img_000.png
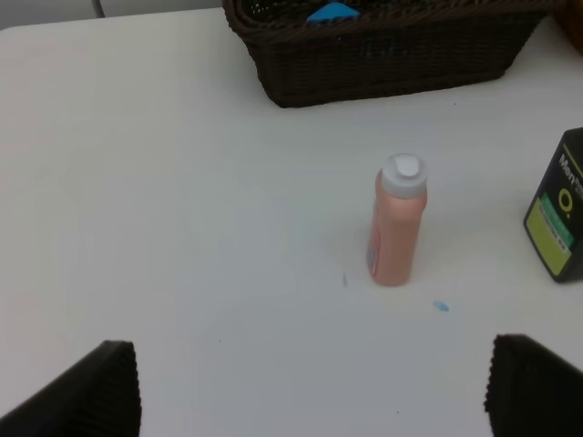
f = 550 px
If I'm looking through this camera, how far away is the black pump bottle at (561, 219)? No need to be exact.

39cm

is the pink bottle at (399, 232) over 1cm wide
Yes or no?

Yes

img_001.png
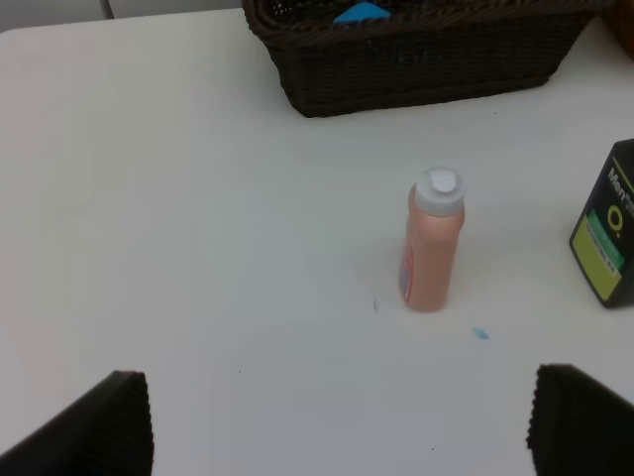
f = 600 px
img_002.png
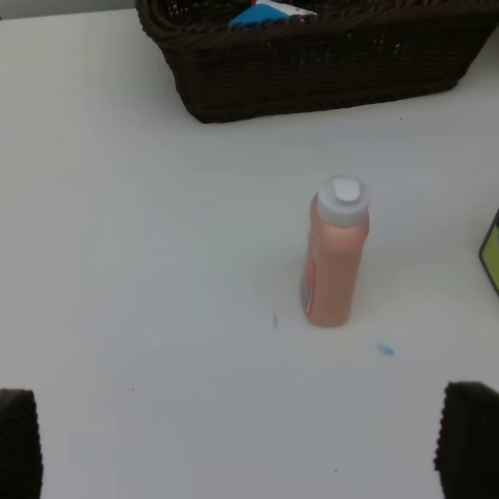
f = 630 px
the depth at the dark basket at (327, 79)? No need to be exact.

52cm

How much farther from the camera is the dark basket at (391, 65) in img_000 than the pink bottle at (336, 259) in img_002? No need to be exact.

17cm

